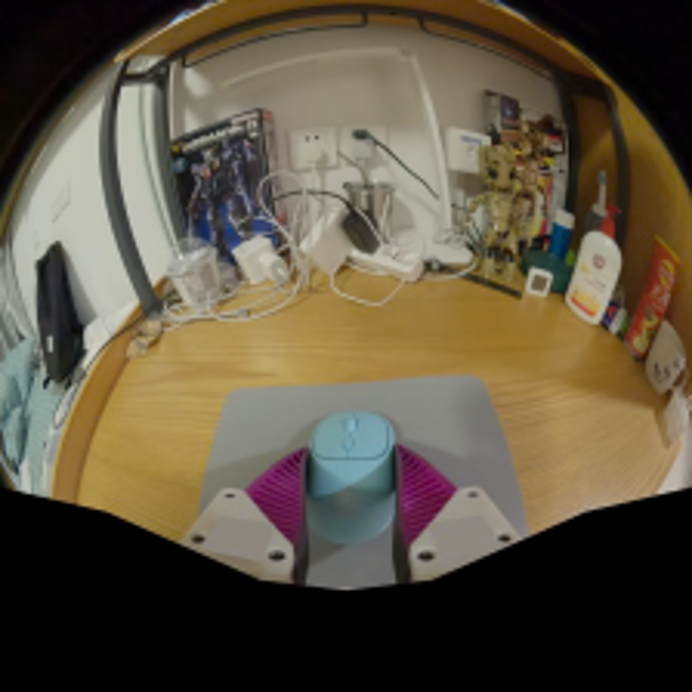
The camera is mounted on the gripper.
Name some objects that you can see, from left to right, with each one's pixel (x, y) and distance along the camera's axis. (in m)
- clear plastic cup: [193, 273]; 0.354 m
- robot model box: [217, 168]; 0.352 m
- white power adapter: [257, 257]; 0.416 m
- white power adapter: [329, 245]; 0.396 m
- white power adapter: [362, 149]; 0.402 m
- white power strip: [409, 267]; 0.380 m
- gray mouse pad: [452, 421]; 0.223 m
- gold robot figurine: [495, 162]; 0.315 m
- small white digital clock: [539, 282]; 0.355 m

